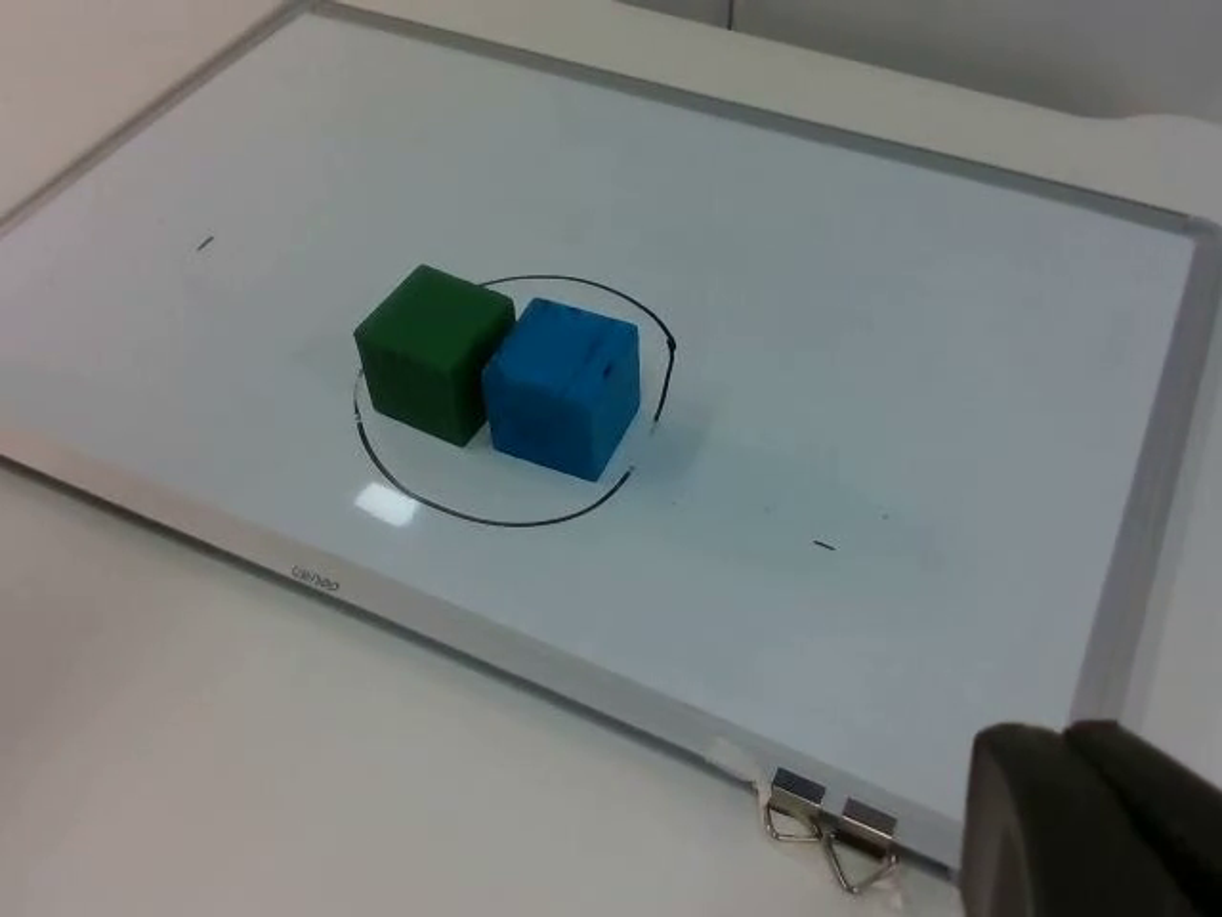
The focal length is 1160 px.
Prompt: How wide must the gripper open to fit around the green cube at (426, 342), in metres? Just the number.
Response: 0.055

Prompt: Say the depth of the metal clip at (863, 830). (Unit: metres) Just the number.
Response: 0.389

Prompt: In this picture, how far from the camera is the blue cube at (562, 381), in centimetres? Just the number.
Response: 46.0

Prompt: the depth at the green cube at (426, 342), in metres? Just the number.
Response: 0.477

